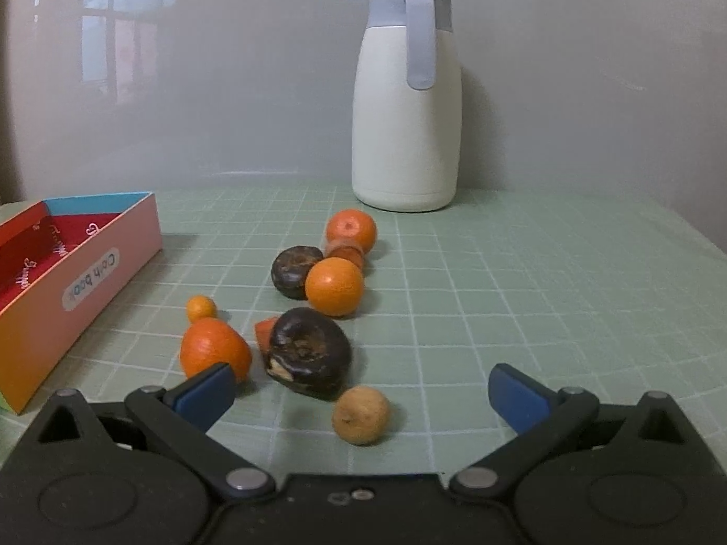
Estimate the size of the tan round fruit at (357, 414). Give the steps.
True size ≈ 2.5 cm
Edges: (334, 405), (388, 426)
Apparent size = √((388 − 334)² + (426 − 405)²) = 58 px
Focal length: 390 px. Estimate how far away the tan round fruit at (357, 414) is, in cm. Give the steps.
Distance from the camera = focal length × true size / apparent size = 390 × 2.5 / 58 = 16.8 cm
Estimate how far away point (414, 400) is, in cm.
18.9
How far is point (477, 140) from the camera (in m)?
0.492
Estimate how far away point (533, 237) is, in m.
0.378
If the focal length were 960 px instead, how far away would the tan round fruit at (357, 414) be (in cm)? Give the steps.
Distance from the camera = focal length × true size / apparent size = 960 × 2.5 / 58 = 41.4 cm
